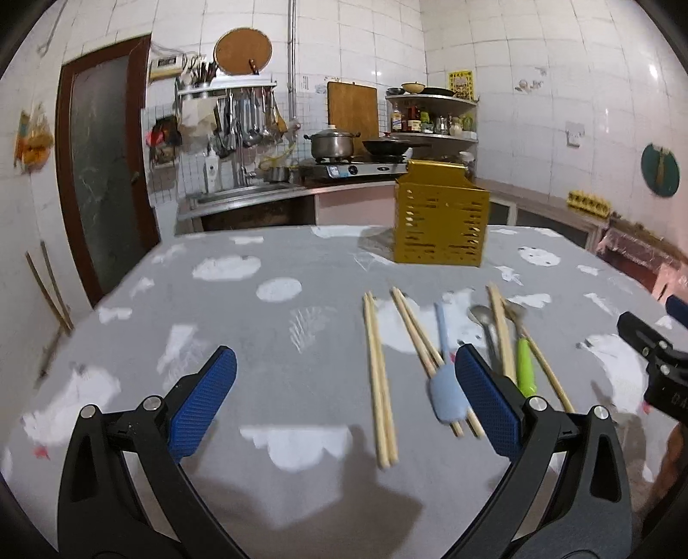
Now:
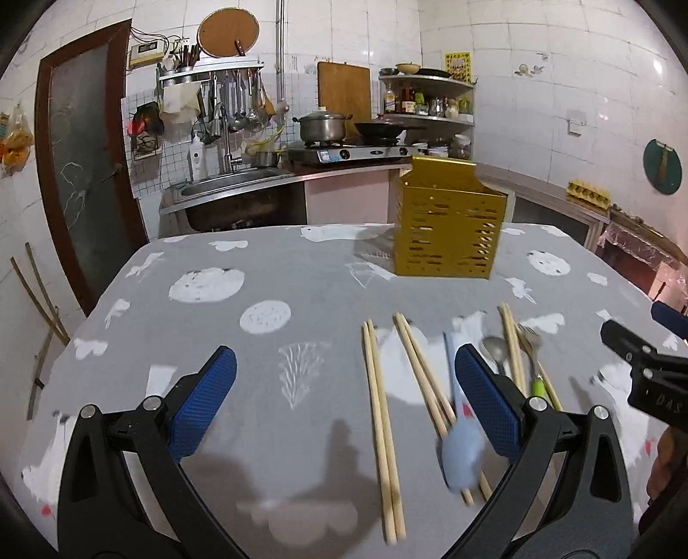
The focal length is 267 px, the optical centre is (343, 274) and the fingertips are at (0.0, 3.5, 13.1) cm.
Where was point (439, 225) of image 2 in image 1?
[430, 217]
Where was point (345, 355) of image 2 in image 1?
[347, 317]
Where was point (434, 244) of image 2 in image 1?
[427, 234]
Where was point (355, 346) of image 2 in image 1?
[356, 311]
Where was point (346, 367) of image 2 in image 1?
[348, 325]
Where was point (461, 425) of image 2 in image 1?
[448, 370]
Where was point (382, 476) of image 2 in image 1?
[376, 405]
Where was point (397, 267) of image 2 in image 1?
[395, 256]
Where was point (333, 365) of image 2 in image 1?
[336, 324]
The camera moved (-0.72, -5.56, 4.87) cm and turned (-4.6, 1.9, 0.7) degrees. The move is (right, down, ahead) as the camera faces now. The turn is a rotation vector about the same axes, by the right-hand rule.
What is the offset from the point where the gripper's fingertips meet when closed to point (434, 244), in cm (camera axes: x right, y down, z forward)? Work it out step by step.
In image 1: (427, 234)
Lens distortion: small
With the camera's turn undone = (427, 234) rotated by (4.6, -1.9, -0.7) degrees = (418, 211)
Parallax in y = 211 - 244 = -33 px
Pixels from centre = 211 - 274 = -63 px
Depth = (focal length × move down - pixels from centre × move ahead) / parallax = (267 × (-5.56) - (-63) × 4.87) / (-33) = (-1484.52 - (-306.81)) / (-33) = -1177.71 / (-33) = 35.7 cm
Right of the camera ≈ 12.7 cm
Down from the camera ≈ -4.1 cm
From the fingertips = (right, down, depth) - fingertips = (12.7, -4.1, 35.7) - (0.0, 3.5, 13.1) = (12.7, -7.6, 22.6) cm
If I closed now, would that point be between the fingertips? no
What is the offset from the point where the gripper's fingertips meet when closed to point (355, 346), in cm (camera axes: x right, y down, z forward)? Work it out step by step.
In image 1: (356, 311)
Lens distortion: small
With the camera's turn undone = (356, 311) rotated by (4.6, -1.9, -0.7) degrees = (347, 289)
Parallax in y = 289 - 346 = -57 px
Pixels from centre = 289 - 274 = 15 px
Depth = (focal length × move down - pixels from centre × move ahead) / parallax = (267 × (-5.56) - 15 × 4.87) / (-57) = (-1484.52 - 73.05) / (-57) = -1557.57 / (-57) = 27.3 cm
Right of the camera ≈ 1.2 cm
Down from the camera ≈ 7.6 cm
From the fingertips = (right, down, depth) - fingertips = (1.2, 7.6, 27.3) - (0.0, 3.5, 13.1) = (1.2, 4.1, 14.2) cm
If I closed now, would that point be between the fingertips? no
